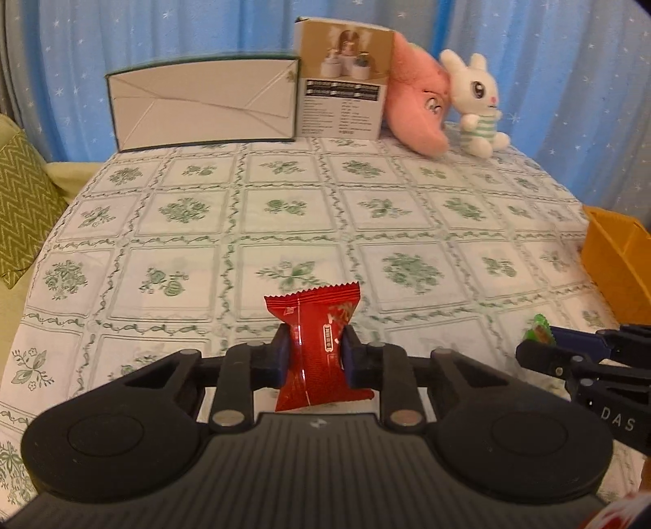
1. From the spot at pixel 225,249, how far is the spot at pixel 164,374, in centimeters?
about 17.5 centimeters
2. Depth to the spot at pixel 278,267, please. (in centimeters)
about 23.9 centimeters
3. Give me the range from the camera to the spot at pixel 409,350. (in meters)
about 0.195 meters
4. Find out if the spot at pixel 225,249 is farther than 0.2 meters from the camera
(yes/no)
yes
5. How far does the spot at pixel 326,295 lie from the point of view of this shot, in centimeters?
about 15.2 centimeters
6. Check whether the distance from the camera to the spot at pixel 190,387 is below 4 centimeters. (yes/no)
no
